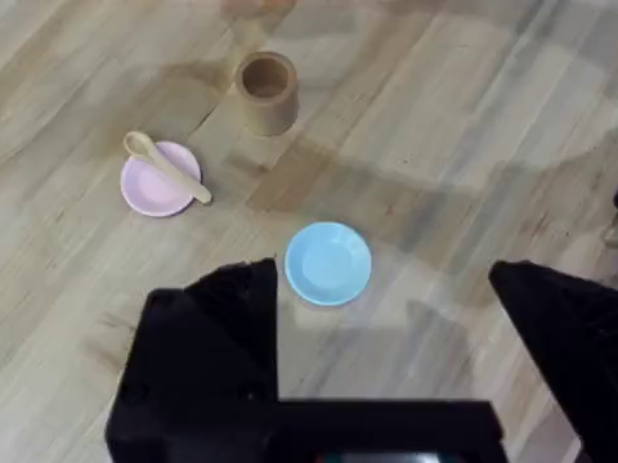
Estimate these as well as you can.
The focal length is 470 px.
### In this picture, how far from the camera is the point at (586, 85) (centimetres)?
Maybe 50.1 cm.

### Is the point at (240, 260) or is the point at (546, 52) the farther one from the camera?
The point at (546, 52) is farther.

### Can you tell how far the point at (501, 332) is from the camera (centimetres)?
It's roughly 42.9 cm from the lens.

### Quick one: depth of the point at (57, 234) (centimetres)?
Its depth is about 44.6 cm.

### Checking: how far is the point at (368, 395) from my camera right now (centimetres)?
I'd say 41.1 cm.

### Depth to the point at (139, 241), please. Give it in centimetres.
Roughly 44.6 cm from the viewpoint.

